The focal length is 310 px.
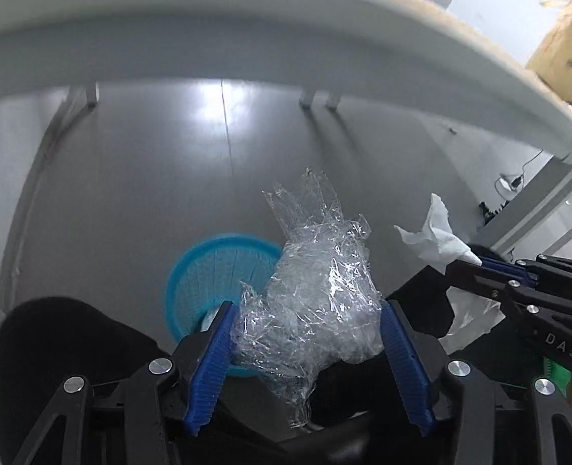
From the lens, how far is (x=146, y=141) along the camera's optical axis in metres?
1.038

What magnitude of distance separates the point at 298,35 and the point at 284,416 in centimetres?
72.5

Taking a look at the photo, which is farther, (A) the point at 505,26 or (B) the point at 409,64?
(A) the point at 505,26

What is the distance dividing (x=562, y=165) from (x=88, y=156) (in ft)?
4.405

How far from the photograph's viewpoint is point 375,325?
13.8 cm

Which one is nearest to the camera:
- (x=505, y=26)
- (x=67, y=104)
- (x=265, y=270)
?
(x=265, y=270)

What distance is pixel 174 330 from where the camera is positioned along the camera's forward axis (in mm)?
462

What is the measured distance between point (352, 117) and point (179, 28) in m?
1.566

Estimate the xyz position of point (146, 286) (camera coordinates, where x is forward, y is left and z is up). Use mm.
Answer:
(734, 361, -138)

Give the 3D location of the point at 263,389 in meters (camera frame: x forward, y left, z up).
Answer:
(0.660, 0.057, -0.365)

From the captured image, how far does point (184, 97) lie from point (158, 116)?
19.2 centimetres

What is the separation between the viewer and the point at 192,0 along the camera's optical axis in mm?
90

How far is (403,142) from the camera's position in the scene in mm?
1525

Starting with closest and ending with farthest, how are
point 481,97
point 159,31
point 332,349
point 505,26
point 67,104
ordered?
point 159,31
point 332,349
point 481,97
point 67,104
point 505,26

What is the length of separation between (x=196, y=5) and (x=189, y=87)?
4.700 feet

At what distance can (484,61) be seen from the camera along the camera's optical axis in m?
0.143

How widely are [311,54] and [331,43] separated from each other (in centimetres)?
1.1

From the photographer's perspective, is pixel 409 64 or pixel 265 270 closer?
pixel 409 64

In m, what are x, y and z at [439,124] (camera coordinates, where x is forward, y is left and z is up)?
(1.880, -1.060, 0.757)

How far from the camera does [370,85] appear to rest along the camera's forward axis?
0.509 ft

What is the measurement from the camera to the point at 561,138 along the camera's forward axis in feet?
0.813

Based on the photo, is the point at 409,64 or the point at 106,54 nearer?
the point at 106,54

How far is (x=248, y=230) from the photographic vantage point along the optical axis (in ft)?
3.031
